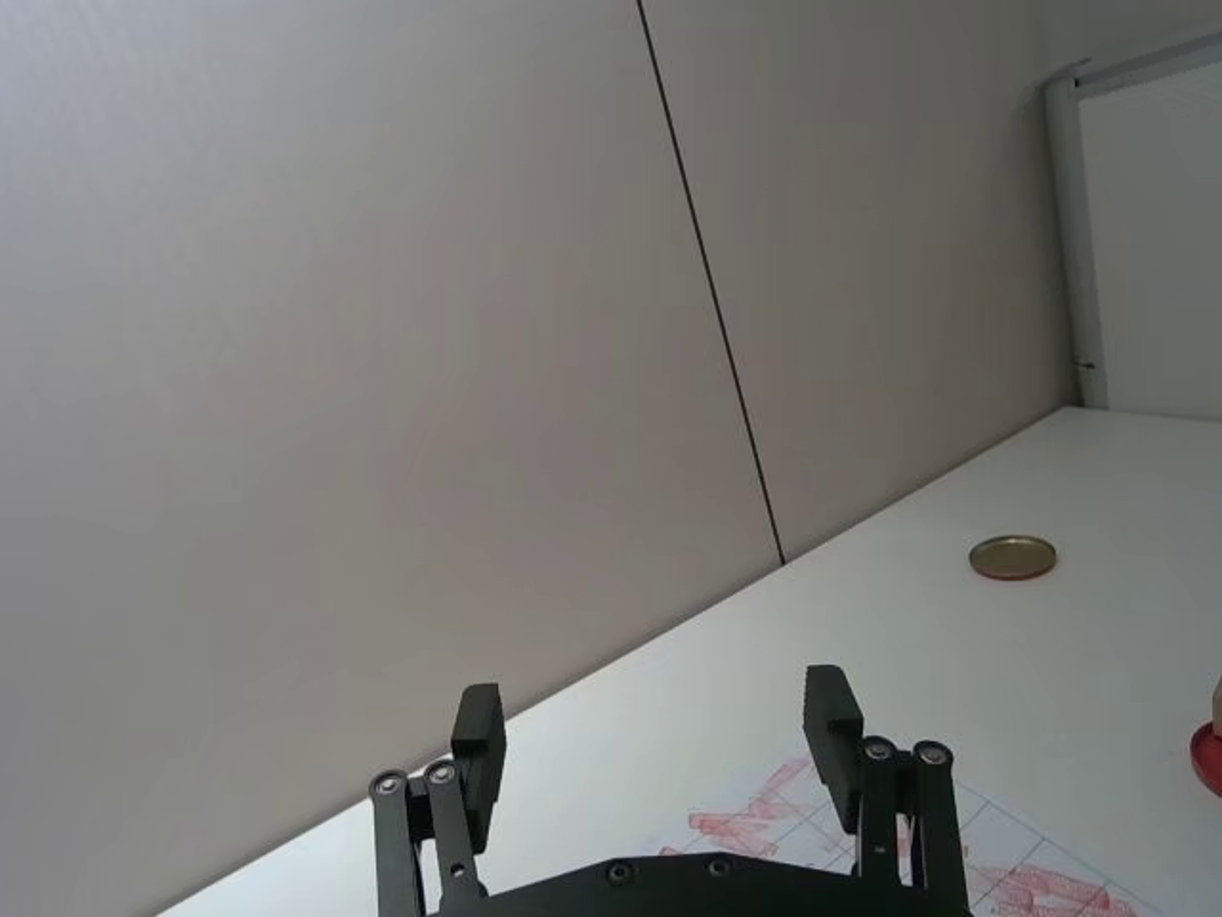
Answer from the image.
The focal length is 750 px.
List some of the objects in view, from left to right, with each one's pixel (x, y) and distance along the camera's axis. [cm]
- paper with red scribbles: [787, 814]; 40.2 cm
- gold metal lid: [1005, 556]; 55.8 cm

